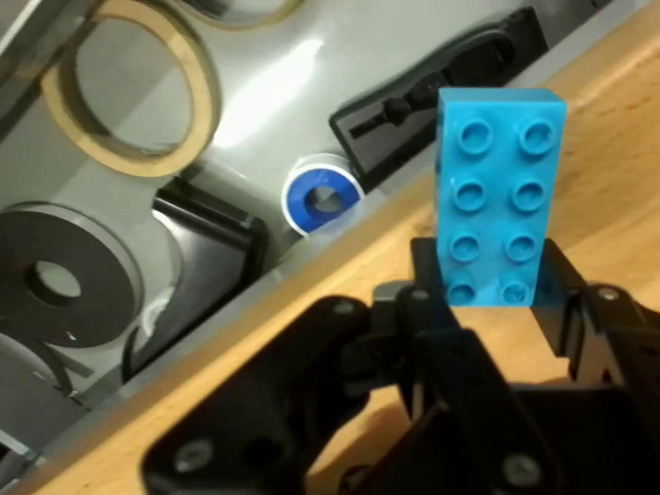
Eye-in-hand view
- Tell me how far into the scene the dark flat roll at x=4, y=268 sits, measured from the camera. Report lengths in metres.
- 0.381 metres
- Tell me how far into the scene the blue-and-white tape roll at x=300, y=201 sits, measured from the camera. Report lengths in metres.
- 0.313 metres
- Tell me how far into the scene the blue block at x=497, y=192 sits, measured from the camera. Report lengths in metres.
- 0.145 metres
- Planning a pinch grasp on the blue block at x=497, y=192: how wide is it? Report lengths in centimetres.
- 3.3 centimetres
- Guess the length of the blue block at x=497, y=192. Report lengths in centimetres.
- 6.6 centimetres
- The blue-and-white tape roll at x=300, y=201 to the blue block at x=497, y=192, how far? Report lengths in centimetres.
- 19.1 centimetres
